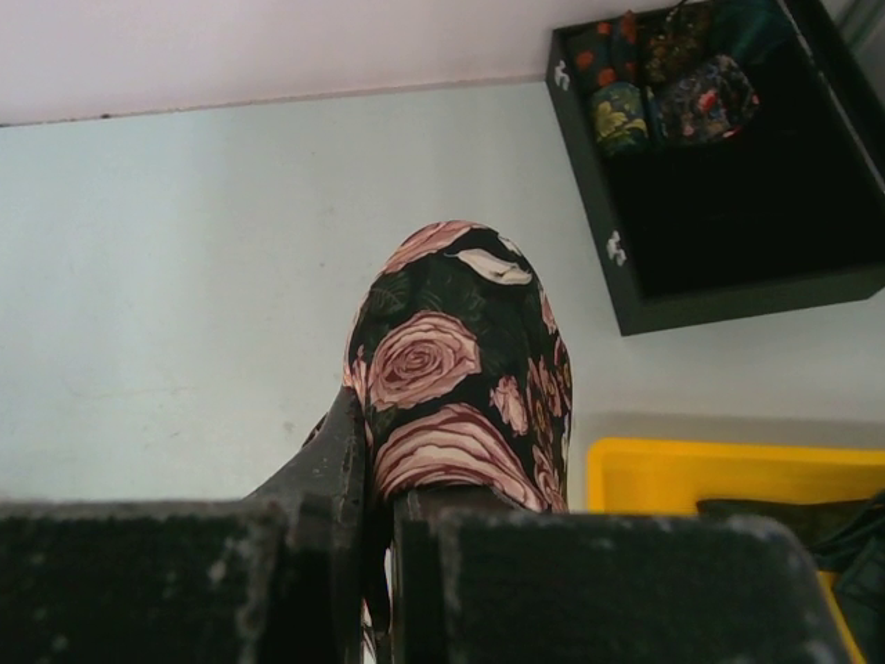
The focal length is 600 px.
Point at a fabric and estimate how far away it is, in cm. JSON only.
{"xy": [708, 104], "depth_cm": 59.6}
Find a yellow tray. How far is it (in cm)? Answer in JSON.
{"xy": [651, 476], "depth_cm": 52.3}
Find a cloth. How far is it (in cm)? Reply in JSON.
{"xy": [884, 540], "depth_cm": 45.0}
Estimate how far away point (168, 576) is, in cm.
3.2
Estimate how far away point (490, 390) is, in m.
0.101
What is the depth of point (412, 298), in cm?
11.1
